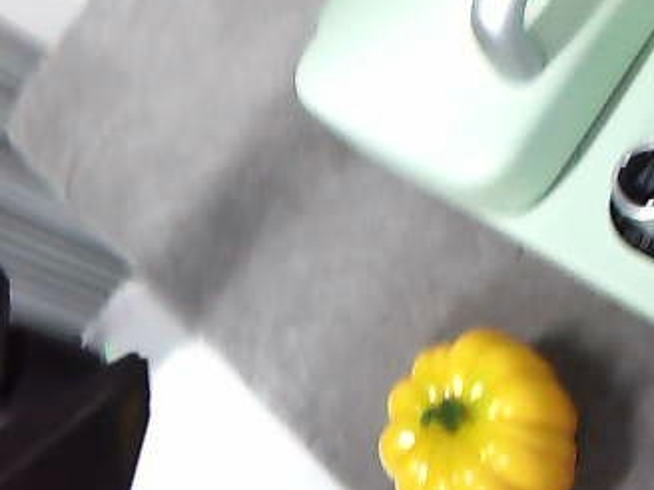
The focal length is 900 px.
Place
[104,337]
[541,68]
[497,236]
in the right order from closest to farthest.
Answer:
[541,68] → [497,236] → [104,337]

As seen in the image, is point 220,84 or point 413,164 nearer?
point 413,164

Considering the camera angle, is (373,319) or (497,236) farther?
(373,319)

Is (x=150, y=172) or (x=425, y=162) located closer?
(x=425, y=162)

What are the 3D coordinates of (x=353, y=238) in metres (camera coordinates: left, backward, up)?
(-0.015, -0.514, 0.004)

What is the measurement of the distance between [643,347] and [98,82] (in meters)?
0.56

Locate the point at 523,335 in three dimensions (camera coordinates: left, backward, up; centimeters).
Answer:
(-9.1, -41.6, -4.3)

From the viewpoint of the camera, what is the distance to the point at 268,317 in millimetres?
533

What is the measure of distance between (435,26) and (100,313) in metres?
0.35

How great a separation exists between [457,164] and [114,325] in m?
0.34

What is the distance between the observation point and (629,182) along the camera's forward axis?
1.055ft

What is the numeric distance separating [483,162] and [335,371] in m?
0.17

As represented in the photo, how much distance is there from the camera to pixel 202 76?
2.251 feet

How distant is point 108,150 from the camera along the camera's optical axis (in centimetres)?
73.1

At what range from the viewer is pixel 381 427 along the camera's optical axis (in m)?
0.45

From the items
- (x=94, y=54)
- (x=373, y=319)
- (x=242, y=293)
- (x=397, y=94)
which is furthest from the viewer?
(x=94, y=54)

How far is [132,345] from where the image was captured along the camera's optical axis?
0.61m

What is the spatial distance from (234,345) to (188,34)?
0.30 metres

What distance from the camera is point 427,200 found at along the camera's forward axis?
48.7cm

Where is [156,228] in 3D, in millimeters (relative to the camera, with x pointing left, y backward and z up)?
(117, -643, 13)

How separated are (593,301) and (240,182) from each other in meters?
0.28

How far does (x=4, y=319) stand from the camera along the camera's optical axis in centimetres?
54.4

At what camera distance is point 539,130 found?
34.8 cm
